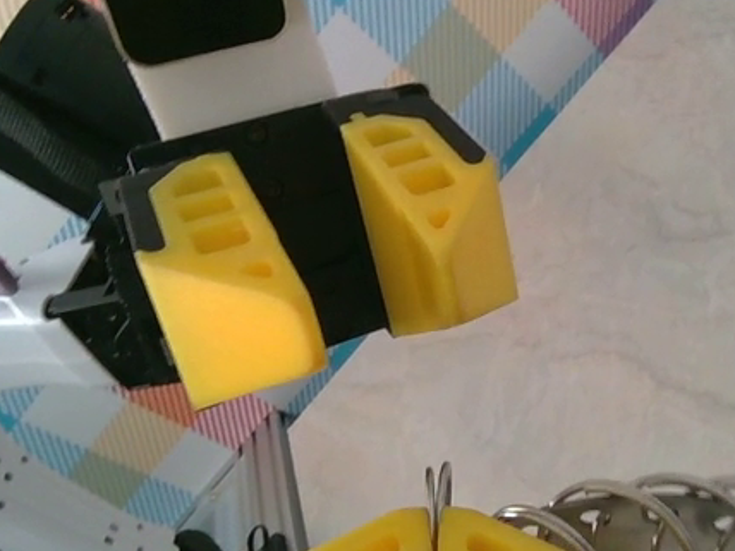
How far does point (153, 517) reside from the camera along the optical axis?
932mm

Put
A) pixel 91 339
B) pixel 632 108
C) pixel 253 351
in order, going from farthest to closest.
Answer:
pixel 632 108, pixel 91 339, pixel 253 351

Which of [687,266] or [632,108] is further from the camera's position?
[632,108]

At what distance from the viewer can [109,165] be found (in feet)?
0.806

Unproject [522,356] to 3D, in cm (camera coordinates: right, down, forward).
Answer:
(13.5, 7.0, 57.4)

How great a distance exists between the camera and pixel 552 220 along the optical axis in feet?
2.130

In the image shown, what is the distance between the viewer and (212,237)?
138 millimetres

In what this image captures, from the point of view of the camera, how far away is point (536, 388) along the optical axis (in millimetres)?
539

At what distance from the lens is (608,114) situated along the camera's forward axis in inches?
26.65

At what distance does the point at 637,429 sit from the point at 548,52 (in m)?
0.512

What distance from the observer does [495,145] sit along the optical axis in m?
0.823

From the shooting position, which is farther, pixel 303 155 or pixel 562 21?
pixel 562 21

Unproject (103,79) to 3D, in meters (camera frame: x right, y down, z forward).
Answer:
(-0.090, -0.067, 0.240)

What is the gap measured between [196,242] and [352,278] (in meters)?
0.067

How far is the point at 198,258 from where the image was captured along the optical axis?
0.130 metres

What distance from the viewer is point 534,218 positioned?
676 millimetres

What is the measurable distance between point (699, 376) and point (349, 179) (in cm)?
33.7

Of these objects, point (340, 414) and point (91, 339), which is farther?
point (340, 414)

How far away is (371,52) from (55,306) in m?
0.534

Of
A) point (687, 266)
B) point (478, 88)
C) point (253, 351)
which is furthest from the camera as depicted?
point (478, 88)

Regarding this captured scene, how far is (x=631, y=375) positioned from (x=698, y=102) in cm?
27.1

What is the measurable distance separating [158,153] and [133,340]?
137 mm

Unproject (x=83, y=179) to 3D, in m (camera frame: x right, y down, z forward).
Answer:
(-0.102, -0.035, 0.252)
